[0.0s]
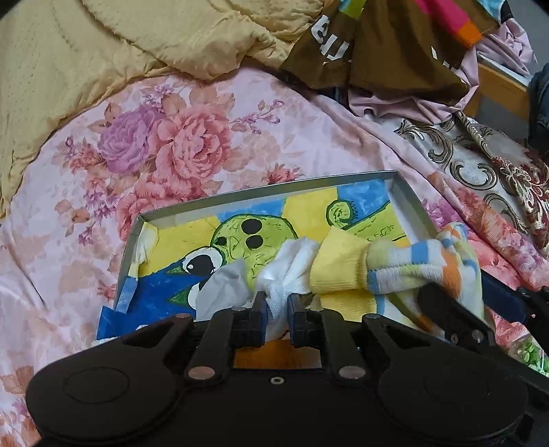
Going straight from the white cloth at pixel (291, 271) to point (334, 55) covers 434 millimetres.
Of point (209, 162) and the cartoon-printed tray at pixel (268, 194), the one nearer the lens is the cartoon-printed tray at pixel (268, 194).
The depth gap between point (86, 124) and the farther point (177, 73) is 52 millimetres.
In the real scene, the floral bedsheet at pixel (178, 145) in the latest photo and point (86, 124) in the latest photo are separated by 202 millimetres, point to point.
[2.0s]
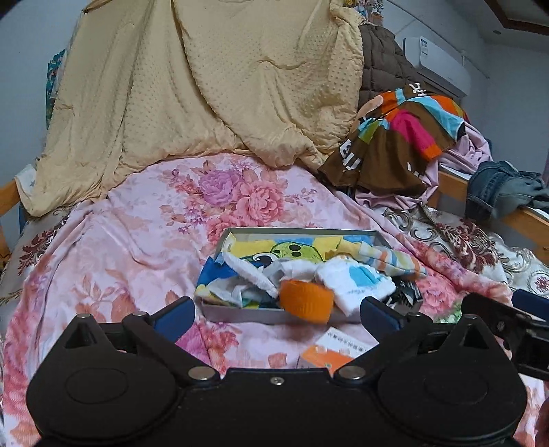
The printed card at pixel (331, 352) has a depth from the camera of 284 millimetres.
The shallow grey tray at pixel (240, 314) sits 354 millimetres from the camera.
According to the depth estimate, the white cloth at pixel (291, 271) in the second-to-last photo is 155 millimetres from the camera.
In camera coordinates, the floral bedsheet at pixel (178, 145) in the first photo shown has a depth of 369 millimetres.
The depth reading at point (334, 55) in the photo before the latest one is 381 millimetres.
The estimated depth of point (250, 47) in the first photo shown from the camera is 367 millimetres.
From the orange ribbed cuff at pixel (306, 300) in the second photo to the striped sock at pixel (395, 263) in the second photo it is 163 millimetres.
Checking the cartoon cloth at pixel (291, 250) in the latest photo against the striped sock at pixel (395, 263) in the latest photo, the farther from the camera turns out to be the cartoon cloth.
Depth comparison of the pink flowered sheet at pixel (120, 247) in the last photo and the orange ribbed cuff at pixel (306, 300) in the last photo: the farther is the pink flowered sheet.
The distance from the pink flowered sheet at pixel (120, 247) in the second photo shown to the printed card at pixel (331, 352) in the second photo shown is 411 millimetres.
